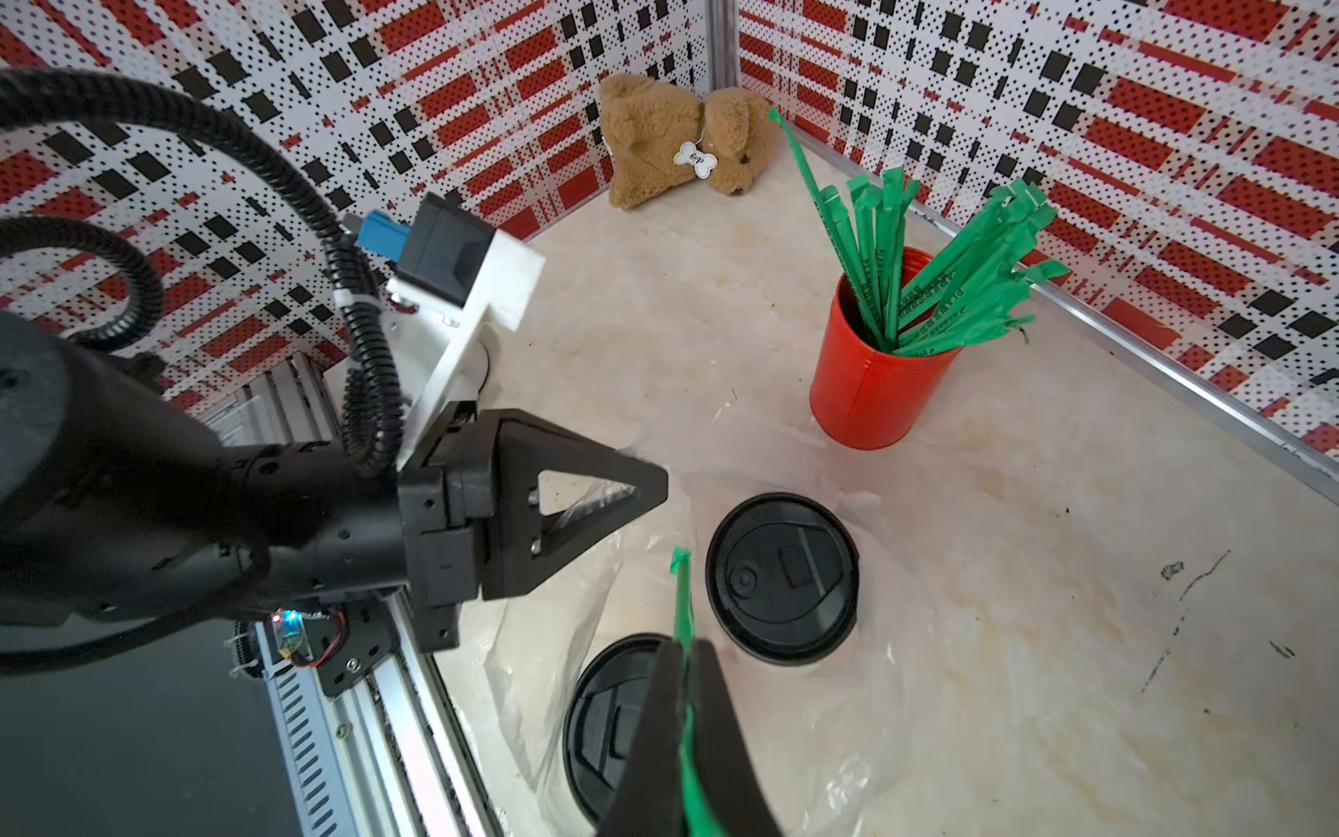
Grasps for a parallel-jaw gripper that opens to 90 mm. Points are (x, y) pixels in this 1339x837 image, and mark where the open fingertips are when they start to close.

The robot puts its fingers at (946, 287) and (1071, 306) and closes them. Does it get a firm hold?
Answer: Yes

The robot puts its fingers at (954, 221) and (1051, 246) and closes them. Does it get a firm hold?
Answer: Yes

